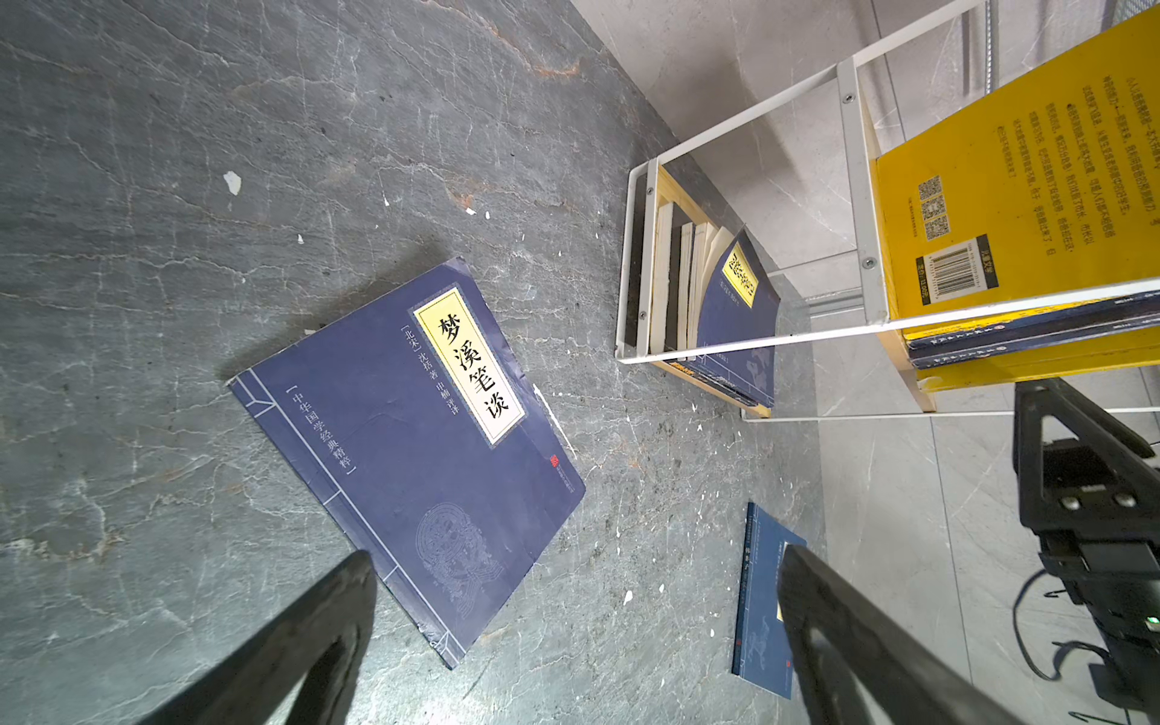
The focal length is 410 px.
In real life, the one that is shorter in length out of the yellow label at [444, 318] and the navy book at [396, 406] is the yellow label.
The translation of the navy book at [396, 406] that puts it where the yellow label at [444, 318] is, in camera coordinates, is 2 cm right, 5 cm up and 2 cm forward.
